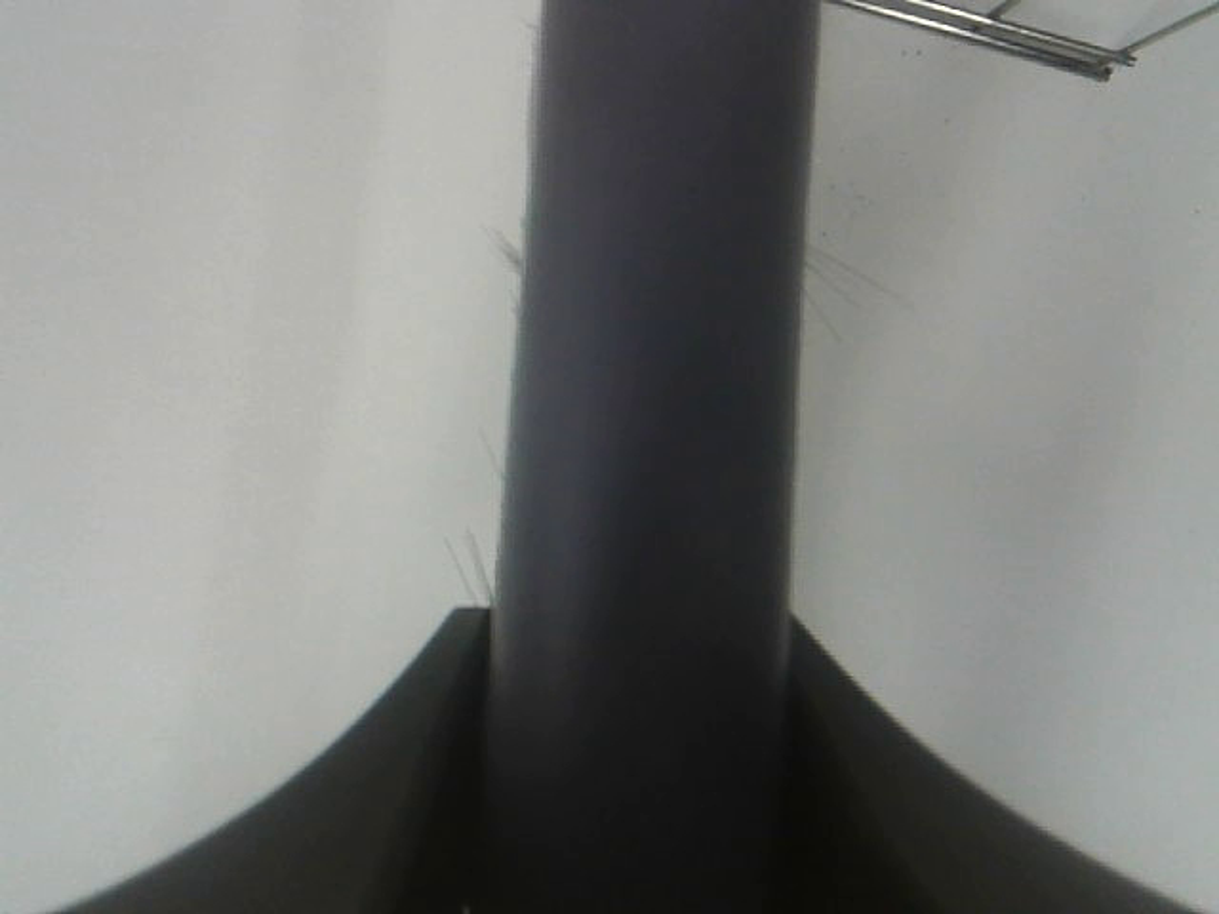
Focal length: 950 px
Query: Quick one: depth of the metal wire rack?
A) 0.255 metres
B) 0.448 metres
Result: A
